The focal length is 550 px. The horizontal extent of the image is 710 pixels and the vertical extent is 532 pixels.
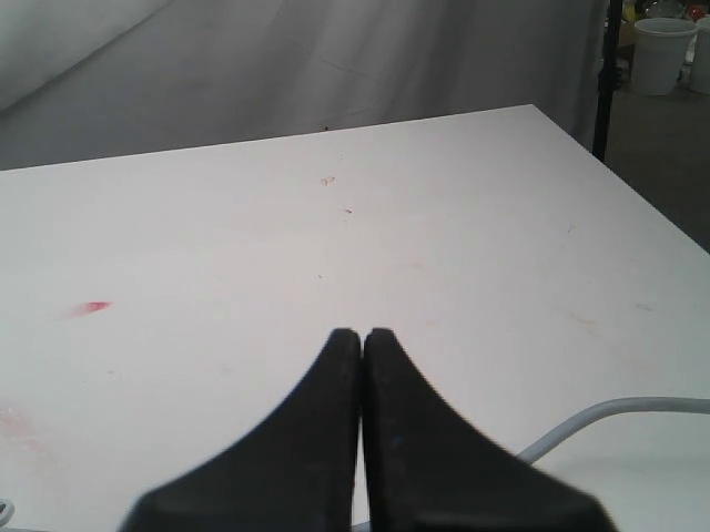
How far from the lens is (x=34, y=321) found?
40.9 centimetres

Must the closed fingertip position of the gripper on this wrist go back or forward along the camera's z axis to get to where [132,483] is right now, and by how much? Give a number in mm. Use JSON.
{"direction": "forward", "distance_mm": 171}

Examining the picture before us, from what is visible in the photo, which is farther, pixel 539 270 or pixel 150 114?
pixel 150 114

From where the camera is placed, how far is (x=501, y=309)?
38.6 cm

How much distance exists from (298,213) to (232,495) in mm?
467

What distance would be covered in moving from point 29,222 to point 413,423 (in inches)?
22.25

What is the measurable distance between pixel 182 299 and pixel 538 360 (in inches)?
10.22

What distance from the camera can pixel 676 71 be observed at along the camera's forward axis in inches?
99.59

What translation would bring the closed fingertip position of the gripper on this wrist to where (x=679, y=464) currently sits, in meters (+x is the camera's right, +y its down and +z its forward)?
(0.164, 0.079, 0.160)

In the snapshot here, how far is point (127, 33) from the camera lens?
84.4cm

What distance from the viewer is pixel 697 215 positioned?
69.84 inches

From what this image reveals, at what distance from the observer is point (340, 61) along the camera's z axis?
92.3 cm

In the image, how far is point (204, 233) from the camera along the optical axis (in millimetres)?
499

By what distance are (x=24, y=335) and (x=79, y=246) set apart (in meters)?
0.116

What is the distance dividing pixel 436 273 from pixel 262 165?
0.894 ft

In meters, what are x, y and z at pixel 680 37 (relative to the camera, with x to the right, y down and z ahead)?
(1.438, -0.908, 2.429)

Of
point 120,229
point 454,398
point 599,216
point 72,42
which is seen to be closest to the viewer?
point 454,398

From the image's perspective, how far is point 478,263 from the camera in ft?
1.419

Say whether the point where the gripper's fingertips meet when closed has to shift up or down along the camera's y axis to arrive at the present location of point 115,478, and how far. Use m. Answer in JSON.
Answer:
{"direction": "down", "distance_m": 0.092}

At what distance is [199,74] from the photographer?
0.896 metres

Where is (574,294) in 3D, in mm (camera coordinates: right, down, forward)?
(158, 37, 394)

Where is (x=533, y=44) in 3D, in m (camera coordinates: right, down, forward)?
(0.313, -0.347, 0.963)

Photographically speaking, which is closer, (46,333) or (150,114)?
(46,333)

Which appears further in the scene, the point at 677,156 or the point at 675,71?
the point at 675,71

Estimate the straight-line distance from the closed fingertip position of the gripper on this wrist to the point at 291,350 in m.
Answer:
0.253

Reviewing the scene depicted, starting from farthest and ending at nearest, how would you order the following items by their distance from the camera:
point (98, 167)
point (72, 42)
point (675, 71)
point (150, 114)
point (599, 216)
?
point (675, 71), point (150, 114), point (72, 42), point (98, 167), point (599, 216)

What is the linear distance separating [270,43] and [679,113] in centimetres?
223.1
